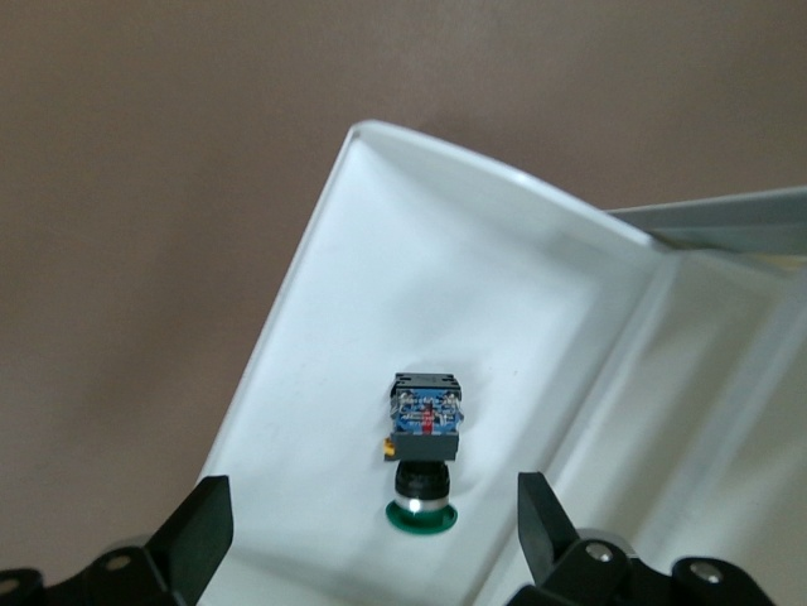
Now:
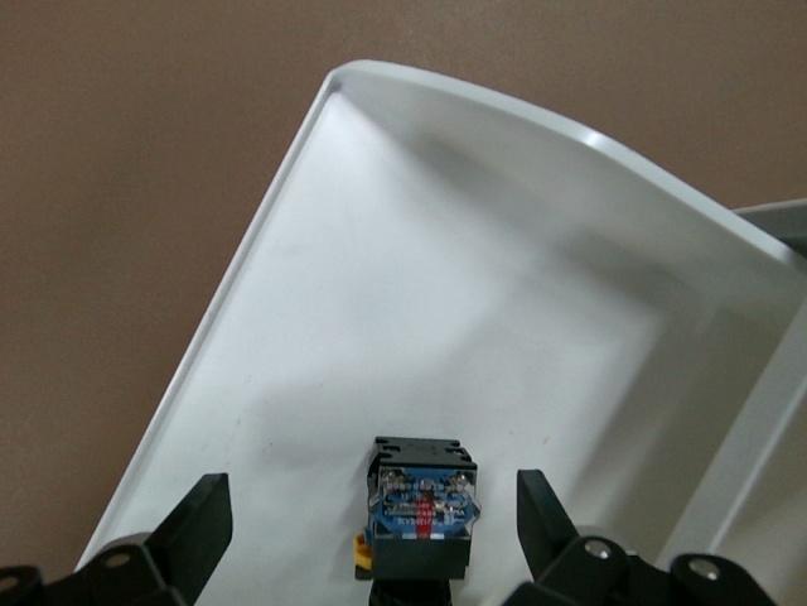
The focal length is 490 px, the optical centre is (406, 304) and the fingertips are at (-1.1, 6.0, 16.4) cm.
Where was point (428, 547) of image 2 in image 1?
[430, 440]
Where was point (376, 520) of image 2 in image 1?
[396, 424]
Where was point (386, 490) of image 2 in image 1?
[401, 404]
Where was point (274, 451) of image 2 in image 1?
[328, 383]
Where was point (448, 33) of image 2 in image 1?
[442, 65]
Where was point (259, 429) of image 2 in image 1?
[317, 370]
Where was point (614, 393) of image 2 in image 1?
[565, 338]
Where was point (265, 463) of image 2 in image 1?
[322, 391]
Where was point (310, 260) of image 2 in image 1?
[345, 255]
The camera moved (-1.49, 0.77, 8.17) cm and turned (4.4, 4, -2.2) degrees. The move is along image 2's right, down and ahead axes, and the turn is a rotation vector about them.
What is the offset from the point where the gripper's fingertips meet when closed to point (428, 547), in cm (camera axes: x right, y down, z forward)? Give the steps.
Match in image 1: (430, 440)
Lens distortion: small
Corrected for the turn = (430, 440) rotated by (-4.4, -4, 2.2) degrees = (390, 482)
Shift in y = 482 - 547 = -65 px
Pixels from centre = 482 - 304 = 178 px
Depth = (focal length · move down - pixels from centre · move ahead) / shift = (490 · 0.77 - 178 · 8.17) / (-65) = (377.3 - 1454.26) / (-65) = -1076.96 / (-65) = 16.6 cm
Right of the camera = (x - centre x) · depth / focal length = (428 - 406) · 16.6 / 490 = 0.7 cm
Down from the camera = (y - centre y) · depth / focal length = (547 - 304) · 16.6 / 490 = 8.2 cm
From the fingertips = (right, down, depth) - fingertips = (0.7, 8.2, 16.6) - (-1.1, 6.0, 16.4) = (1.8, 2.2, 0.2) cm
Between the fingers? no
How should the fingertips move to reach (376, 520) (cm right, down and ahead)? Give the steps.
Match in image 1: (396, 424)
Lens distortion: small
Corrected for the turn = (396, 424) rotated by (-4.4, -4, 2.2) degrees = (356, 464)
Shift in y = 464 - 520 = -56 px
Pixels from centre = 464 - 304 = 160 px
Depth = (focal length · move down - pixels from centre · move ahead) / shift = (490 · 0.77 - 160 · 8.17) / (-56) = (377.3 - 1307.2) / (-56) = -929.9 / (-56) = 16.6 cm
Right of the camera = (x - centre x) · depth / focal length = (376 - 406) · 16.6 / 490 = -1.0 cm
Down from the camera = (y - centre y) · depth / focal length = (520 - 304) · 16.6 / 490 = 7.3 cm
From the fingertips = (right, down, depth) - fingertips = (-1.0, 7.3, 16.6) - (-1.1, 6.0, 16.4) = (0.1, 1.3, 0.2) cm
Between the fingers? maybe
